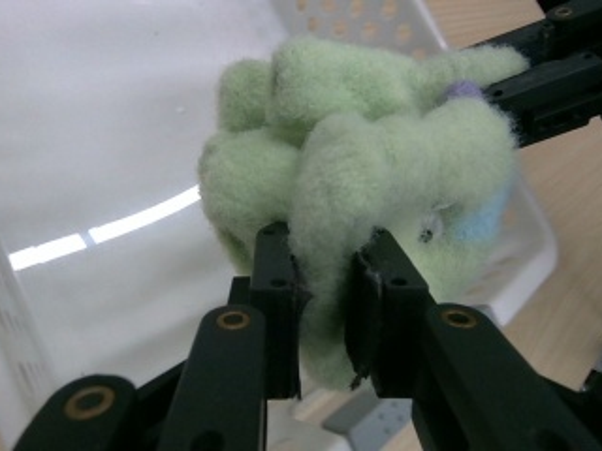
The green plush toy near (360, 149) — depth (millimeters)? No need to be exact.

82 mm

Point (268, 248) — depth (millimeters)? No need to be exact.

86 mm

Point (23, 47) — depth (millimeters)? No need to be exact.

180 mm

